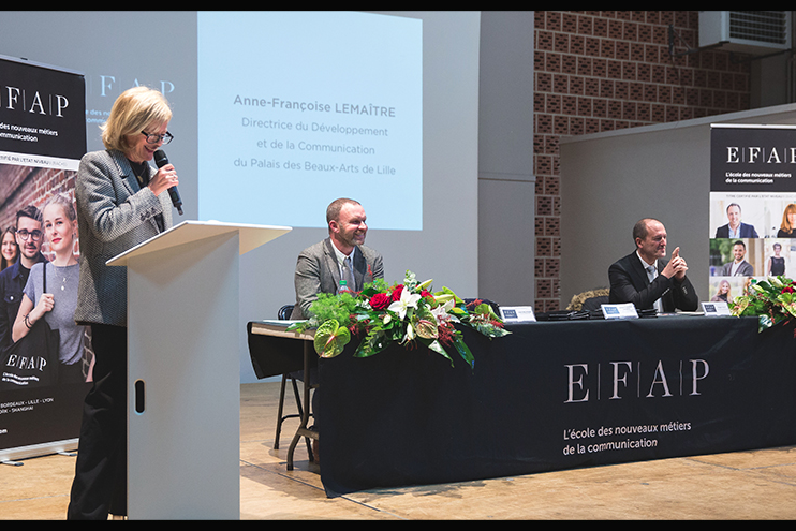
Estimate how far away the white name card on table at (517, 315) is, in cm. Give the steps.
Opposite edges: (500, 314), (534, 313)
Actual size ≈ 14.3 cm
Size in pixels = sqrt((534 - 500)^2 + (314 - 313)^2) = 34 px
Focal length ≈ 830 px
Distance from the camera = focal length * actual size / size in pixels = 830 * 14.3 / 34 = 349.1 cm
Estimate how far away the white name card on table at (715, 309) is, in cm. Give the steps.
Opposite edges: (701, 308), (729, 308)
Actual size ≈ 13.7 cm
Size in pixels = 729 - 701 = 28 px
Distance from the camera = focal length * actual size / size in pixels = 830 * 13.7 / 28 = 406.1 cm
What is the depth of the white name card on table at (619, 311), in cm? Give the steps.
Opposite edges: (602, 311), (636, 310)
Actual size ≈ 15.4 cm
Size in pixels = sqrt((636 - 602)^2 + (311 - 310)^2) = 34 px
Distance from the camera = focal length * actual size / size in pixels = 830 * 15.4 / 34 = 375.9 cm
